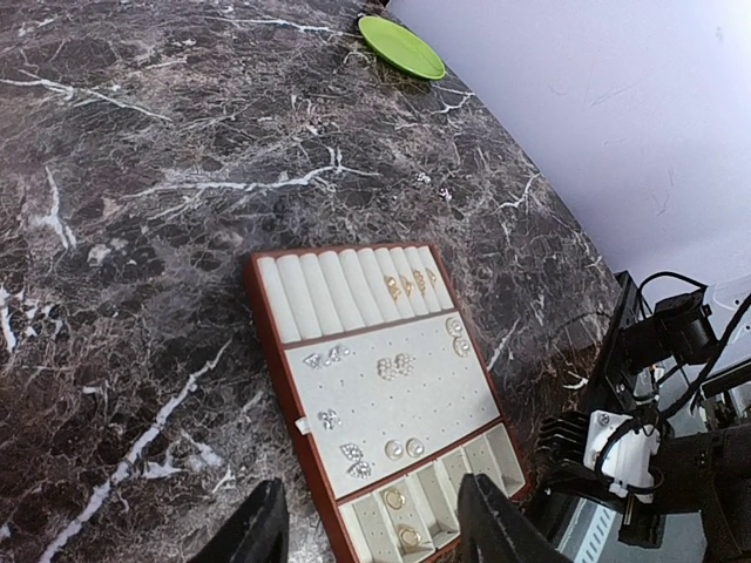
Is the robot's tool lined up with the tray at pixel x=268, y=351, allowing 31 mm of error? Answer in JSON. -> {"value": false}
